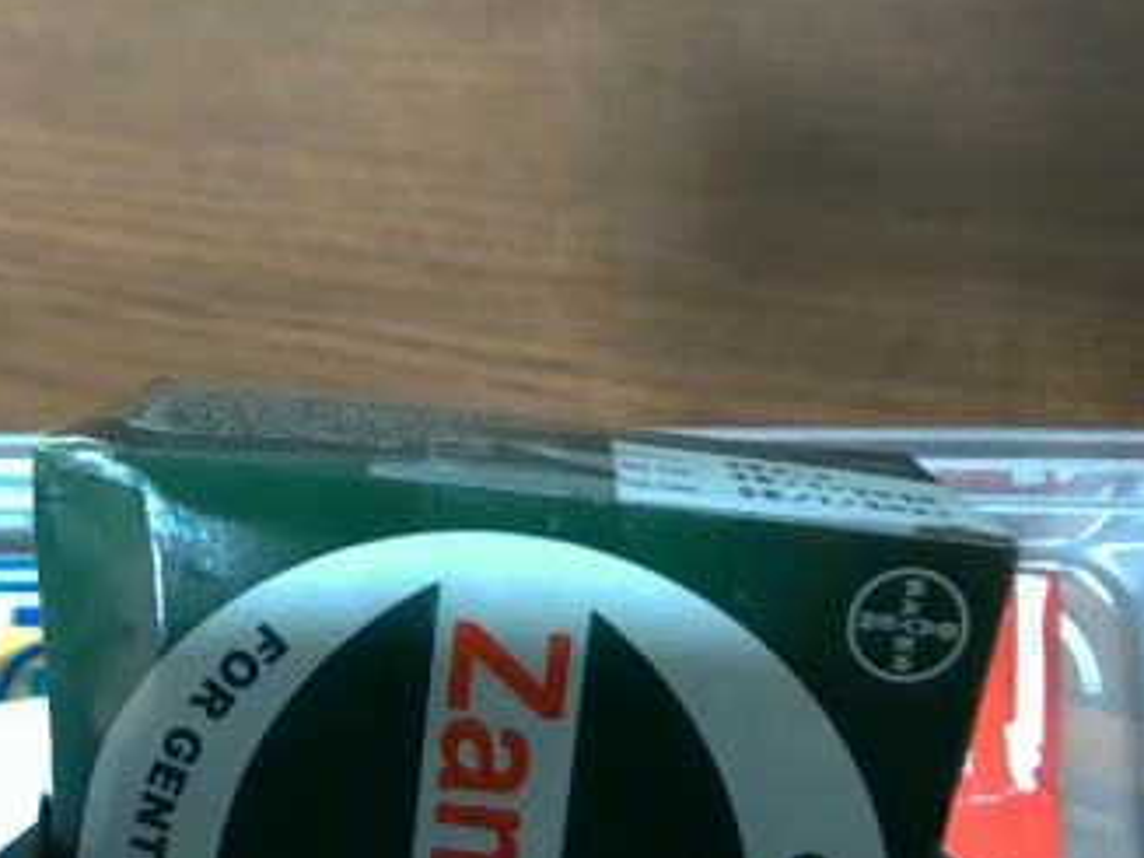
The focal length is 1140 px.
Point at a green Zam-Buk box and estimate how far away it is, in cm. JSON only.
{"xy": [512, 688], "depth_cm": 7.3}
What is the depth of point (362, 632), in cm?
7.3
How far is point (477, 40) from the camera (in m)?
0.283
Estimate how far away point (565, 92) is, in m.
0.278
